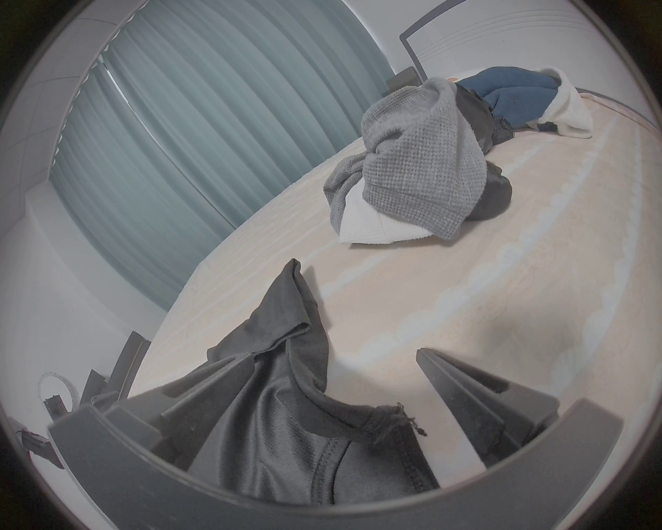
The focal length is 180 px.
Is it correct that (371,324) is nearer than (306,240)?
Yes

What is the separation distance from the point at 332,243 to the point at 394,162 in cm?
12.7

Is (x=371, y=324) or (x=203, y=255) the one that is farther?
(x=203, y=255)

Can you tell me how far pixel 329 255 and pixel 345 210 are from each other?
55 mm

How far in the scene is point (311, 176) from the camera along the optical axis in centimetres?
69.3

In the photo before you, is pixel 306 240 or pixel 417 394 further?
pixel 306 240

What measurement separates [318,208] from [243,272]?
7.89 inches

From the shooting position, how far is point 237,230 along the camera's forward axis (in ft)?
3.08

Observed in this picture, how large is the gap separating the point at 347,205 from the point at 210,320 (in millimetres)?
317

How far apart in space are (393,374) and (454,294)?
0.06 m

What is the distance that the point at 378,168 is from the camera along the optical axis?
118 mm

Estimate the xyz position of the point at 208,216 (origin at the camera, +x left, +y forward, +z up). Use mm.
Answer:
(992, 1252, 394)

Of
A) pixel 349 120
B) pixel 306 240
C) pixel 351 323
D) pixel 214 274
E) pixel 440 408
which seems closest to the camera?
pixel 440 408

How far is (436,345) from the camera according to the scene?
88mm

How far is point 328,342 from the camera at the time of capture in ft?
0.42

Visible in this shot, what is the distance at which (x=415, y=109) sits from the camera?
12.5 centimetres

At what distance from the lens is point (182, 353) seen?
0.912 ft

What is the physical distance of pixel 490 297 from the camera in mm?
85

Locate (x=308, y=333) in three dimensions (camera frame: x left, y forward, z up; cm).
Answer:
(1.6, 12.3, -4.9)

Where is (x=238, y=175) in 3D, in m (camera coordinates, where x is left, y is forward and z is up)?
(0.673, 1.129, 0.654)

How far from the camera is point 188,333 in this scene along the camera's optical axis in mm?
326

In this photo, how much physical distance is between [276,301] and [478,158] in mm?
206

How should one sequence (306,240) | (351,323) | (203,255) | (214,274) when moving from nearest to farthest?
(351,323)
(306,240)
(214,274)
(203,255)
